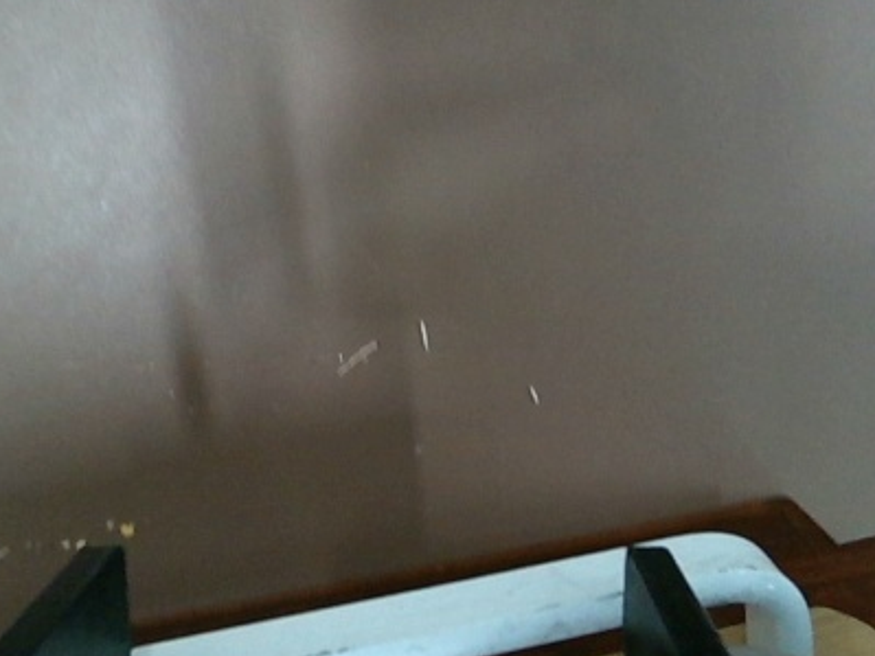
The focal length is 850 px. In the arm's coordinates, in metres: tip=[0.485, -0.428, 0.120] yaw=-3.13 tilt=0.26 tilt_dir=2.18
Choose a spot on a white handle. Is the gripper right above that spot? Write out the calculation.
White handle: pixel (444, 630)
Where the gripper would land: (374, 570)
Gap right in the image ≈ 0.011 m
Gap up in the image ≈ -0.002 m
Image right, in the arm's axes = (cos(yaw), sin(yaw)) = (cos(-3.13), sin(-3.13)) = (-1.000, -0.012)
Image up, in the arm's axes = (-sin(yaw), cos(yaw)) = (0.012, -1.000)
Move = gap right * image right + gap up * image up = 0.011 * (-1.000, -0.012) + (-0.002) * (0.012, -1.000) = (-0.011, 0.002) m
Goal = tip + move = (0.485, -0.428) + (-0.011, 0.002) = (0.474, -0.426) m
Length of the move = sqrt((-0.011)^2 + 0.002^2) = 0.011 m
Lined up (within 0.02 m)? 0.011 < 0.02, so yes
